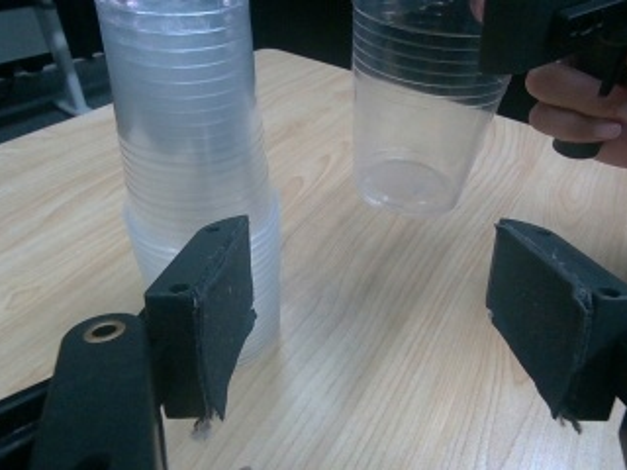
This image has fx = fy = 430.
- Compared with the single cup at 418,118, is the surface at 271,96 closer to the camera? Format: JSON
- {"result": false}
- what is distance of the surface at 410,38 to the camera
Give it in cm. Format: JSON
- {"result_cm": 13.7}
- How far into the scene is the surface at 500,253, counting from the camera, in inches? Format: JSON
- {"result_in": 3.8}
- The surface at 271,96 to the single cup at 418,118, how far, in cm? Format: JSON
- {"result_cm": 40.4}
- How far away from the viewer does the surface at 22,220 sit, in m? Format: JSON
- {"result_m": 0.328}
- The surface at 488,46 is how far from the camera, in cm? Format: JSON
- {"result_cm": 12.0}
